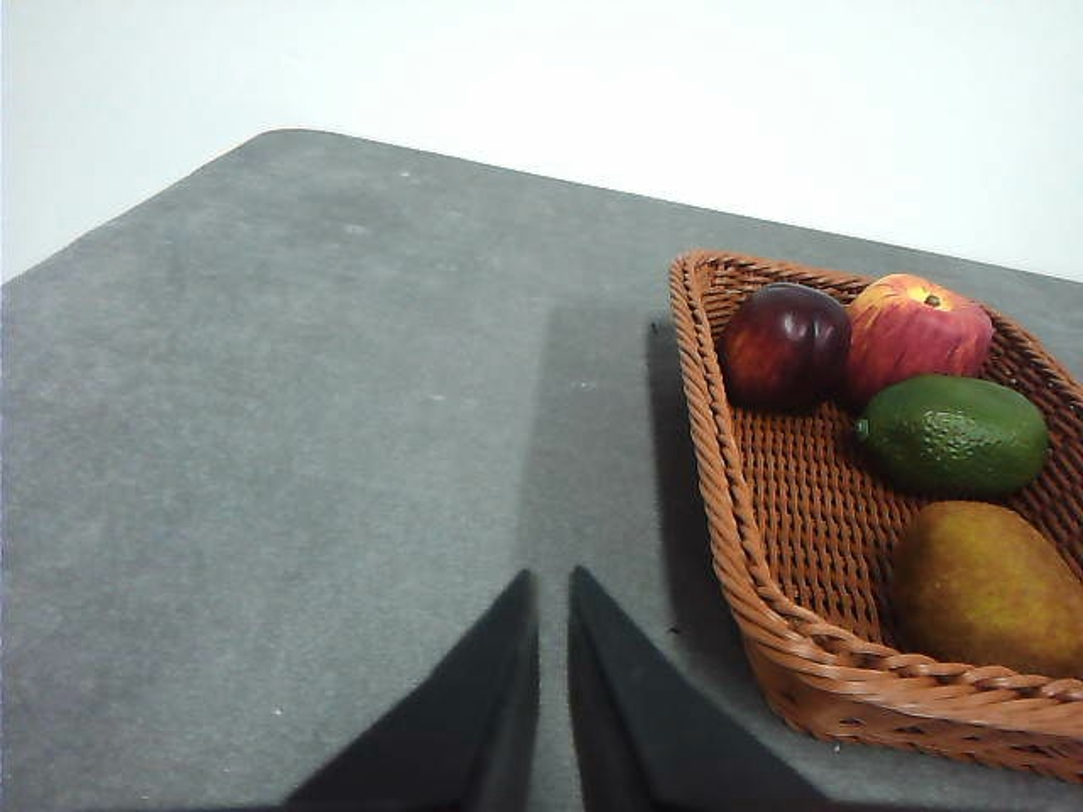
From the camera's viewpoint, the farther of the wicker basket at [730, 510] and the green fruit at [951, 433] is the green fruit.
In the depth comparison of the dark purple fruit at [787, 344] and the yellow-brown fruit at [985, 587], the closer one is the yellow-brown fruit.
The distance separating the dark purple fruit at [787, 344] and the wicker basket at [730, 510] is roughly 15 cm.
The dark purple fruit at [787, 344] is approximately 6 cm in width.
